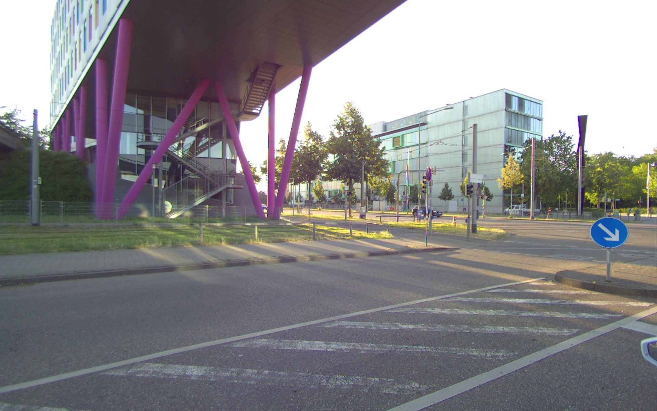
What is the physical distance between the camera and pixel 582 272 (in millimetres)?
7283

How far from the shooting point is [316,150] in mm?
48622

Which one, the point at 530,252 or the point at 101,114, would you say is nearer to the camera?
the point at 530,252

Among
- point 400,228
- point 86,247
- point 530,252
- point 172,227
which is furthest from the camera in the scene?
point 400,228

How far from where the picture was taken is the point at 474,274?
26.1 feet

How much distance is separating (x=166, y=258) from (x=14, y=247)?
183 inches

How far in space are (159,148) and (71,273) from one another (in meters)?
22.9

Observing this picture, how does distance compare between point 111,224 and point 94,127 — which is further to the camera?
point 94,127

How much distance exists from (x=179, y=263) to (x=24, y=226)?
49.8ft

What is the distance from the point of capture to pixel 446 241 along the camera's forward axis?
1608cm

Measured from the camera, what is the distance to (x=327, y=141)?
40.4 metres

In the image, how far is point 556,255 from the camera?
11.3 m

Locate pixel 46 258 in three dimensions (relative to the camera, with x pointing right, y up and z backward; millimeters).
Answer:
(-7320, -1237, -8672)

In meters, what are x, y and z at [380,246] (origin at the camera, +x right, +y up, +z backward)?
(1.91, -1.40, -12.89)

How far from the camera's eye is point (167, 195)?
3349 centimetres

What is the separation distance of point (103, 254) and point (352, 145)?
3093cm

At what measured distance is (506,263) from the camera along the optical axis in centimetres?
955

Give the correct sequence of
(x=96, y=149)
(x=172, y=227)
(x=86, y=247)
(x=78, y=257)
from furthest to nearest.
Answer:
(x=96, y=149), (x=172, y=227), (x=86, y=247), (x=78, y=257)

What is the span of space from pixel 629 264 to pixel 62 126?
5486 cm

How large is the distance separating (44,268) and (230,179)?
96.3 feet

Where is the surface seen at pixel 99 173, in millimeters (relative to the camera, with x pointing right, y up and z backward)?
(-17597, 2532, -25620)

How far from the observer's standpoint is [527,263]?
31.5 feet
